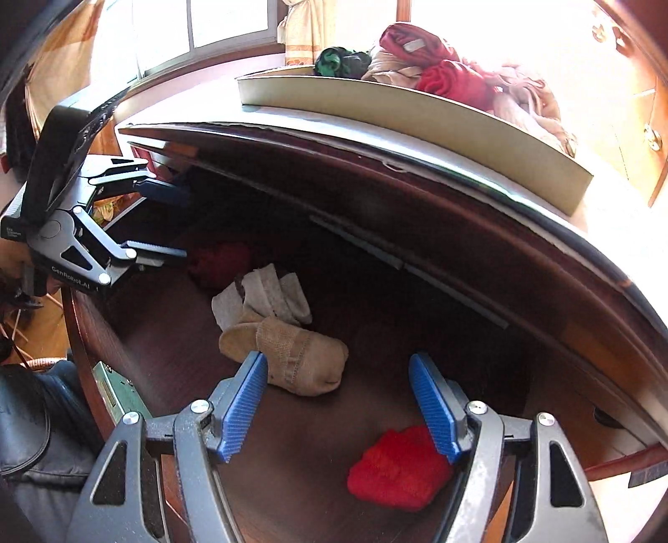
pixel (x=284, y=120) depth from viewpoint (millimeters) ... 140
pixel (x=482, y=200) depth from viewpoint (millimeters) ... 91
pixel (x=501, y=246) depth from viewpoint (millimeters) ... 92
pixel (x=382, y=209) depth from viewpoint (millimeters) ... 122
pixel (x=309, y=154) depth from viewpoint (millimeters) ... 122
